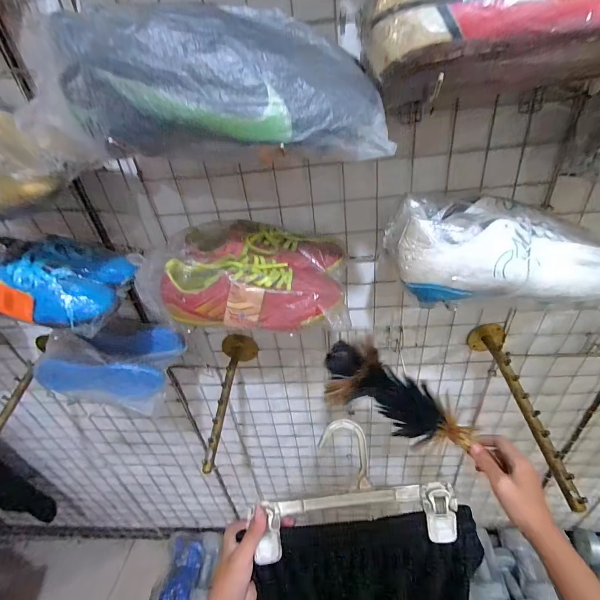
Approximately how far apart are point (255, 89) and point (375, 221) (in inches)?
11.16

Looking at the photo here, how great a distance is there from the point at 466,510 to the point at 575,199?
0.457m

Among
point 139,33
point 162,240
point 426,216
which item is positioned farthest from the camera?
point 162,240

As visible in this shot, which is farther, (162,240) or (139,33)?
(162,240)

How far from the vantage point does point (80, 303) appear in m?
0.422

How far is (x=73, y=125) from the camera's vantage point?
298mm

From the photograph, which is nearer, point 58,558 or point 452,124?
point 452,124

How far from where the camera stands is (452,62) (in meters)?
0.247

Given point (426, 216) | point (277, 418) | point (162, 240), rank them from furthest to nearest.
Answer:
point (277, 418)
point (162, 240)
point (426, 216)

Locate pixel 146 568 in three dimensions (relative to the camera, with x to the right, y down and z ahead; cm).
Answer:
(-56.7, 100.2, 121.2)

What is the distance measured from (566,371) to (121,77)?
85.0cm

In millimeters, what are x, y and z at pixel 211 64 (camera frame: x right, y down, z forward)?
(-69, -187, 264)

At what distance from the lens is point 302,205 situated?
0.498 meters

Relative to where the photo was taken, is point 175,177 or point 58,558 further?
point 58,558

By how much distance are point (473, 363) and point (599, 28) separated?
0.575m

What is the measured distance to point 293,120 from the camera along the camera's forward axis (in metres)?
0.272

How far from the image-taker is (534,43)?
229mm

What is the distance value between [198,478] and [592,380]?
1.088 metres

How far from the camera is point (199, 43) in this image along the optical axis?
26.1cm

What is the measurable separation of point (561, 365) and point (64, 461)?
135.3cm

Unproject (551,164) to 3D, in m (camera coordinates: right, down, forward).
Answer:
(0.352, -0.189, 0.438)

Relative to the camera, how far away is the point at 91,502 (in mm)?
1163

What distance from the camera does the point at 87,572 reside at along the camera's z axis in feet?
3.958
